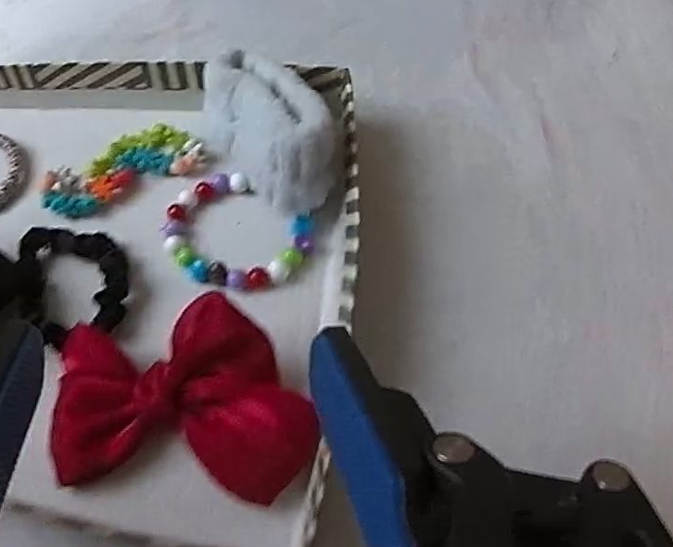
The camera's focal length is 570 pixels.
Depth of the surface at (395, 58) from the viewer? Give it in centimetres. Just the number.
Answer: 31.9
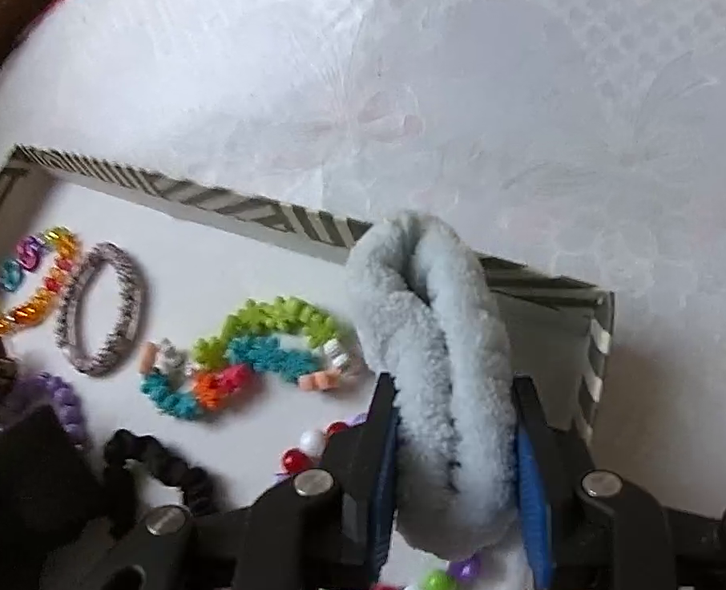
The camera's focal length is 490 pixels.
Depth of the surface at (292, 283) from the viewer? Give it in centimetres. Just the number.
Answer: 18.5
